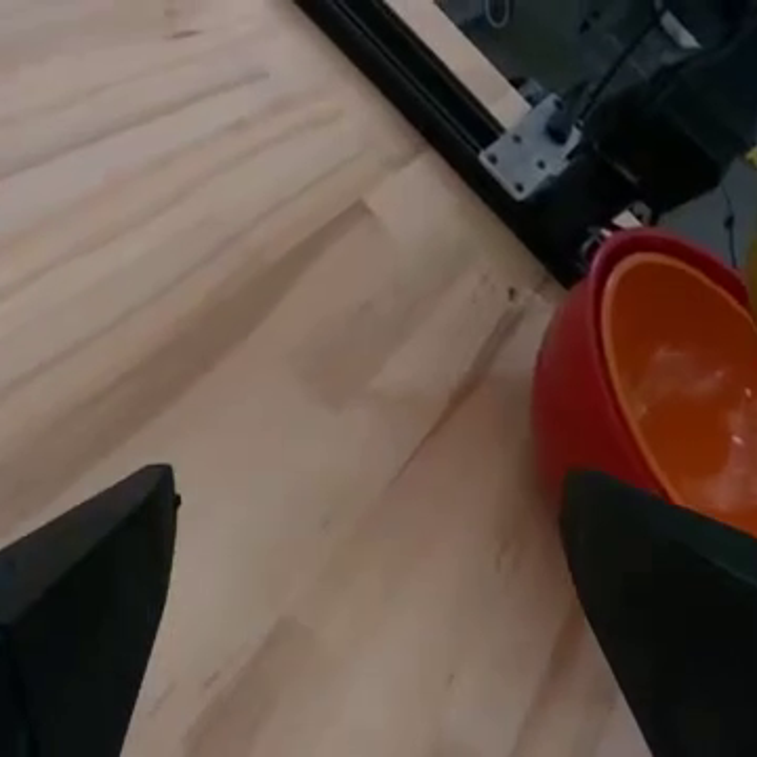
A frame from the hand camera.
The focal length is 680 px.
Robot self-check: advance 10 centimetres in gripper direction; still short of the red bowl near x=583, y=438?
(a) No (b) Yes
b
Side of the red bowl near x=583, y=438 with respect to the end effector: left or right?
(a) right (b) left
a
